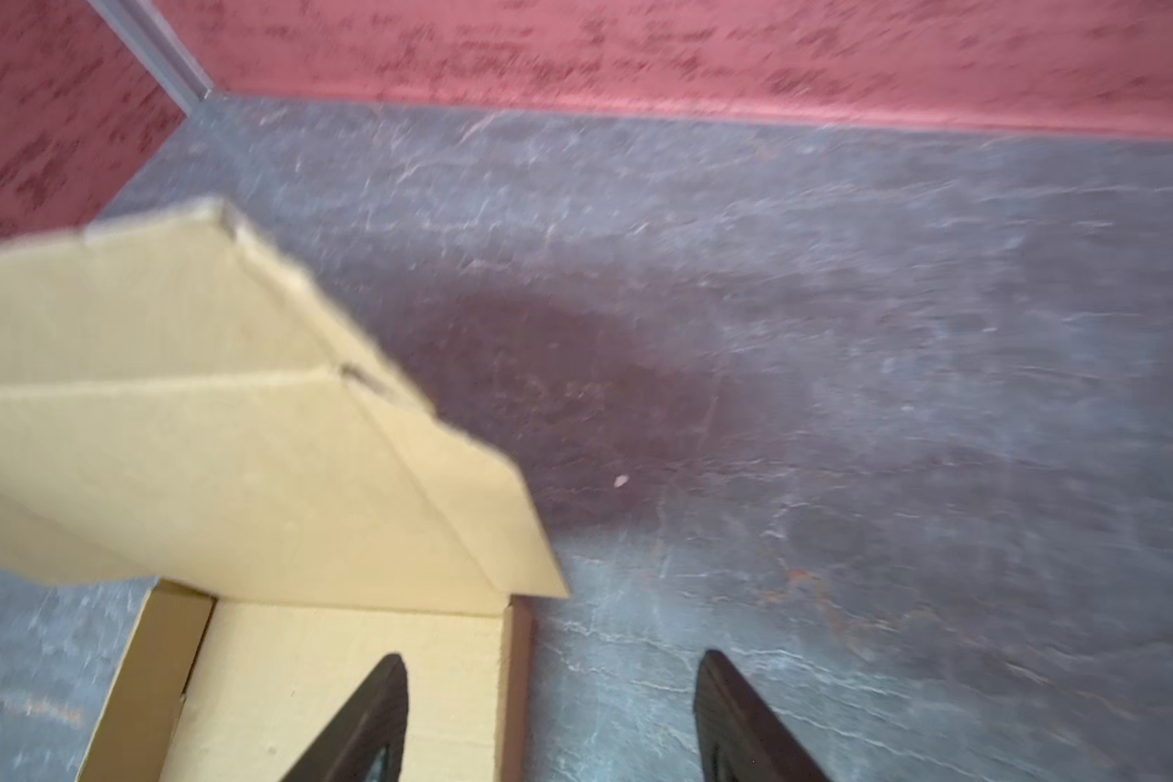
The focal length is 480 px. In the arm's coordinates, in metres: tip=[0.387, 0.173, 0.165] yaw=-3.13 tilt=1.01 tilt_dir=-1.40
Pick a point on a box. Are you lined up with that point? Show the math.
Box: pixel (136, 410)
Going straight down, the gripper lands at: (620, 695)
Offset right in the image ≈ -0.098 m
Offset up in the image ≈ 0.058 m
Image right, in the arm's axes = (cos(yaw), sin(yaw)) = (cos(-3.13), sin(-3.13)) = (-1.000, -0.012)
Image up, in the arm's axes = (-sin(yaw), cos(yaw)) = (0.012, -1.000)
Move = offset right × image right + offset up × image up = -0.098 × (-1.000, -0.012) + 0.058 × (0.012, -1.000) = (0.099, -0.057) m
Goal = tip + move = (0.387, 0.173) + (0.099, -0.057) = (0.486, 0.116) m
Distance to move = √(0.099² + (-0.057)²) = 0.114 m
Lined up (within 0.02 m)? 0.114 ≥ 0.02, so no
